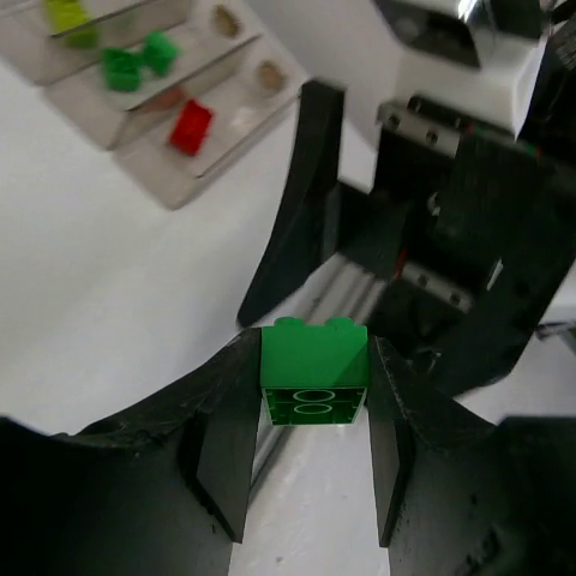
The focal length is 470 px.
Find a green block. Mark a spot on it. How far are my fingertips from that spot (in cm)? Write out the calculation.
Where the fingertips would meet: at (314, 345), depth ≈ 14.9 cm
Green block: at (159, 54), depth ≈ 47.9 cm
Ahead = object depth - fingertip depth = 47.9 - 14.9 = 33.0 cm
Right of the fingertips ≈ -17.3 cm
Down from the fingertips ≈ -26.0 cm
Total distance = sqrt(ahead^2 + right^2 + down^2) = sqrt(33.0^2 + (-17.3)^2 + (-26.0)^2) = 45.4 cm
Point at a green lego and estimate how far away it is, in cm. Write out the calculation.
Location: (119, 63)
Edge pixels: (121, 49), (121, 90)
Size in the image = 90 - 49 = 41 px
True size ≈ 4.0 cm
Distance = focal length * true size / size in the image = 470 * 4.0 / 41 = 45.9 cm
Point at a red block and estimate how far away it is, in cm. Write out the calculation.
Location: (187, 137)
Edge pixels: (178, 121), (205, 134)
Size in the image = sqrt((205 - 178)^2 + (134 - 121)^2) = 30 px
True size ≈ 2.8 cm
Distance = focal length * true size / size in the image = 470 * 2.8 / 30 = 43.9 cm
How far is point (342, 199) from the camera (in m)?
0.250
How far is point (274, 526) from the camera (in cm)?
6.8
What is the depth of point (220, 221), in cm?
48.3
